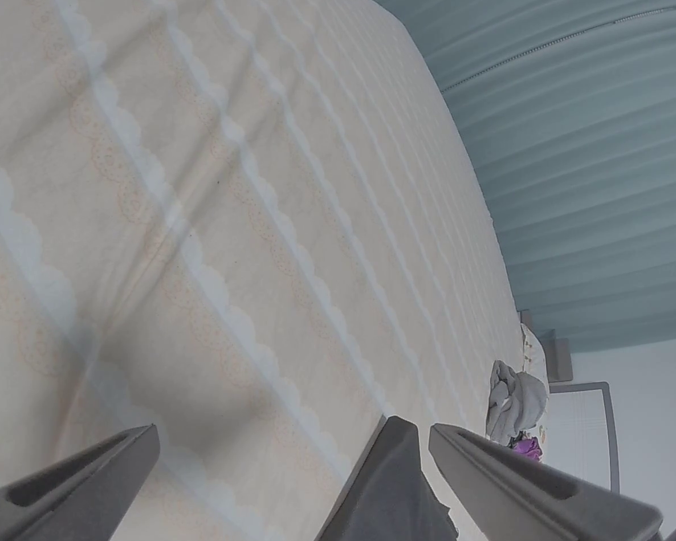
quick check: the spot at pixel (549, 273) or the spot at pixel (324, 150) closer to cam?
the spot at pixel (324, 150)
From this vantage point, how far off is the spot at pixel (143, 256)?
about 128 millimeters
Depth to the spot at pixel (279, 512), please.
about 152 millimeters
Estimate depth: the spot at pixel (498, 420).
about 562 millimeters
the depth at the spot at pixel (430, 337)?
about 385 millimeters
